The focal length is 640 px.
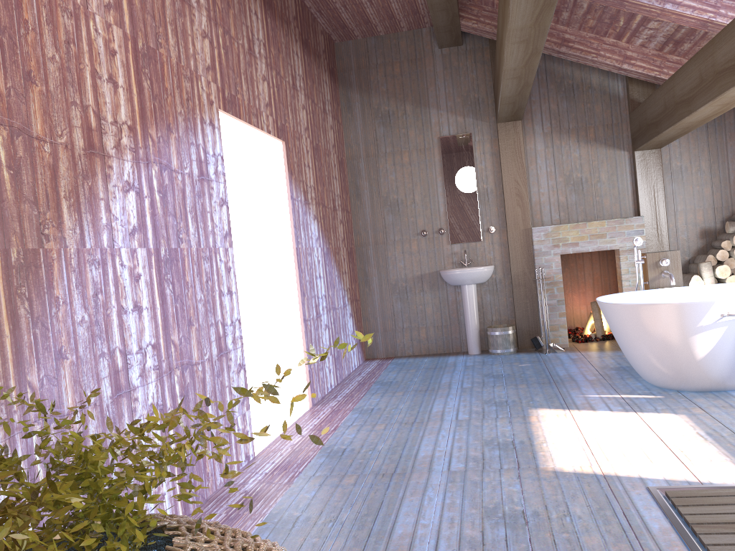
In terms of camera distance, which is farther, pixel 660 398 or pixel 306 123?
pixel 306 123

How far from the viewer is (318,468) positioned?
355 cm

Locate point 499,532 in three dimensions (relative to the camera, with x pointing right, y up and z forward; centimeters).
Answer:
(53, -102, 254)

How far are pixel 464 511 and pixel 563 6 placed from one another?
4.69 m

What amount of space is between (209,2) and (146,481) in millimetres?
3652

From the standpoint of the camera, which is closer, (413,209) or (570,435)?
(570,435)

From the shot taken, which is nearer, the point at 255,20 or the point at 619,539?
the point at 619,539

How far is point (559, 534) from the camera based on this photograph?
2.47 meters

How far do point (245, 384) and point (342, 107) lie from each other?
14.0 feet

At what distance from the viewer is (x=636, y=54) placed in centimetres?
602

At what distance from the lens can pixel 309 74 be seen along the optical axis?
19.8 ft

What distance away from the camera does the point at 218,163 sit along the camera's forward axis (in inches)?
150

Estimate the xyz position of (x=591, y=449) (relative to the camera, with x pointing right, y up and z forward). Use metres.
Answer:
(1.20, -0.94, 3.42)

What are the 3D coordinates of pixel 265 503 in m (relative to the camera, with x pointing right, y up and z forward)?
(-0.50, -1.12, 3.12)

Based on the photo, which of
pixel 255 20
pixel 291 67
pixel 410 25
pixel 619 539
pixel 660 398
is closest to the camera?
pixel 619 539

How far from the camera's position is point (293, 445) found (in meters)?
4.09

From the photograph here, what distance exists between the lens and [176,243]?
321cm

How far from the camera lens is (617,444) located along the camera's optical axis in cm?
346

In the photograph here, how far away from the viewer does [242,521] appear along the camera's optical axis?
2.92 meters

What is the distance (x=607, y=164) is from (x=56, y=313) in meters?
5.95

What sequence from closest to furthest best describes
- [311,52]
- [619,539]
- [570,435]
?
[619,539], [570,435], [311,52]

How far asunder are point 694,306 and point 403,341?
11.8ft

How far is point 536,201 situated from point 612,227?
84cm
